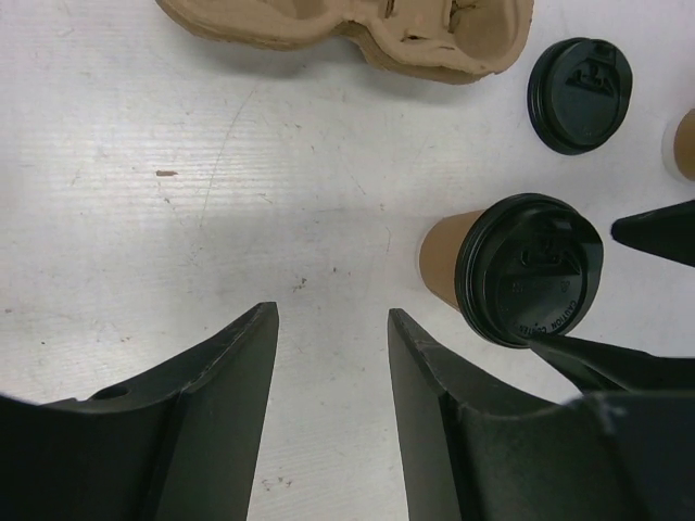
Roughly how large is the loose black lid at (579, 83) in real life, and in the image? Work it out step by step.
Actual span ≈ 8.5 cm
Edge pixels: (572, 154), (585, 38)
Apparent span = √((585 − 572)² + (154 − 38)²) = 117 px
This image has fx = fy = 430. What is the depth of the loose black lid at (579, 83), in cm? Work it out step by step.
Distance = focal length × actual span ÷ apparent span = 430 × 8.5 ÷ 117 = 31.2 cm
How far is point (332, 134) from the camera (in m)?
0.294
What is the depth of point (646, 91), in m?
0.364
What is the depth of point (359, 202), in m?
0.306
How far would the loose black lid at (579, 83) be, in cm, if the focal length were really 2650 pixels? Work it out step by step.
Distance = focal length × actual span ÷ apparent span = 2650 × 8.5 ÷ 117 = 192.5 cm
